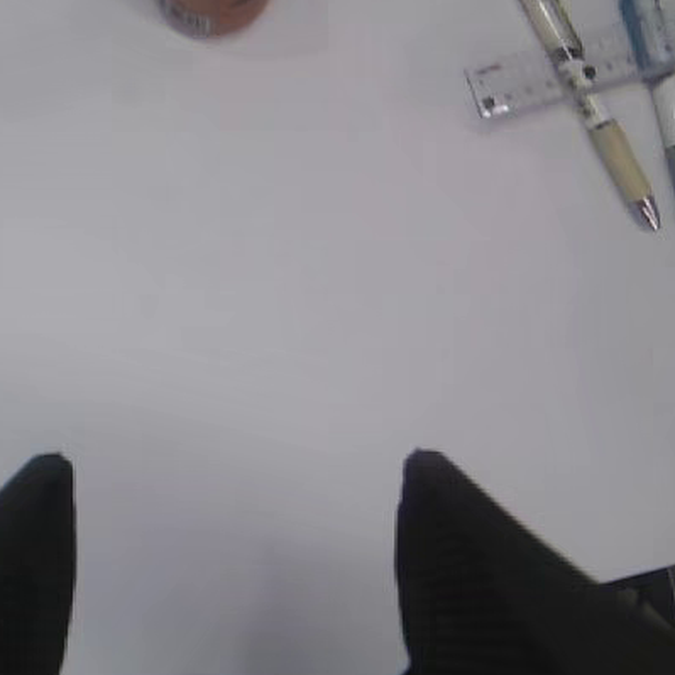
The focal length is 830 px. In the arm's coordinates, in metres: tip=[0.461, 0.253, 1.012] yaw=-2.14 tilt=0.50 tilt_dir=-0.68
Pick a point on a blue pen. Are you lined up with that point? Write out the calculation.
Blue pen: pixel (643, 12)
Going straight down, the gripper lands at: (195, 435)
Error right in the image ≈ 0.207 m
Error up in the image ≈ 0.196 m
Image right, in the arm's axes = (cos(yaw), sin(yaw)) = (cos(-2.14), sin(-2.14)) = (-0.539, -0.842)
Image up, in the arm's axes = (-sin(yaw), cos(yaw)) = (0.842, -0.539)
Move = error right * image right + error up * image up = 0.207 * (-0.539, -0.842) + 0.196 * (0.842, -0.539) = (0.053, -0.280) m
Target = tip + move = (0.461, 0.253) + (0.053, -0.280) = (0.514, -0.027) m
Distance to move = sqrt(0.053^2 + (-0.280)^2) = 0.285 m
Lined up (within 0.02 m)? 0.285 >= 0.02, so no
